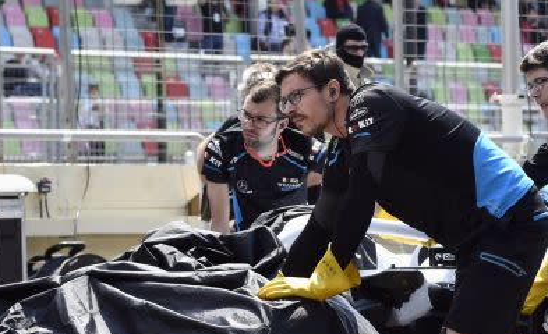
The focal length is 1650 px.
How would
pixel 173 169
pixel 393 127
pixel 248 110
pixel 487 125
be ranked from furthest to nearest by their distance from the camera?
pixel 487 125 → pixel 173 169 → pixel 248 110 → pixel 393 127

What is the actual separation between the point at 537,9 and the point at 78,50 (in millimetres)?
4487

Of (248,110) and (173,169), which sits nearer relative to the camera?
(248,110)

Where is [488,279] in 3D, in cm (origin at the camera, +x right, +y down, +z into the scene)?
(80, 42, 615)

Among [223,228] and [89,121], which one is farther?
[89,121]

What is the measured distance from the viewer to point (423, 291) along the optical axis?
6705mm

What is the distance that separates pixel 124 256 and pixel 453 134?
4.99 feet

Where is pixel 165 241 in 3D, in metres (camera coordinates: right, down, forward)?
(-0.45, 0.31, 6.83)

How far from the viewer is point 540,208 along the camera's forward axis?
6.33m

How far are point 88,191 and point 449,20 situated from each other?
391 centimetres

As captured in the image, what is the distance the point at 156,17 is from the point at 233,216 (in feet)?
15.8

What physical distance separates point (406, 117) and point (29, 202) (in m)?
7.11

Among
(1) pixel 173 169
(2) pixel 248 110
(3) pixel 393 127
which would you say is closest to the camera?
(3) pixel 393 127

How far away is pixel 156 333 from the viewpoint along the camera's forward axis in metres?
6.13

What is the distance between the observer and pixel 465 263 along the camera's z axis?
6297 millimetres

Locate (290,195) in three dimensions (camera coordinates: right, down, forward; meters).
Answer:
(0.10, 0.16, 9.51)

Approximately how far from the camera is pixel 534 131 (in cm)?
1559

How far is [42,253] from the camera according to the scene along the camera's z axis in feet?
41.8

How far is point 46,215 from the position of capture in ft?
42.2

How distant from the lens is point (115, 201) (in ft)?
43.4

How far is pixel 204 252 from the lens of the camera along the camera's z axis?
6868mm

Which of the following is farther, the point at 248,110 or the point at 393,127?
the point at 248,110

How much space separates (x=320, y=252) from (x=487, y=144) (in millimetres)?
796
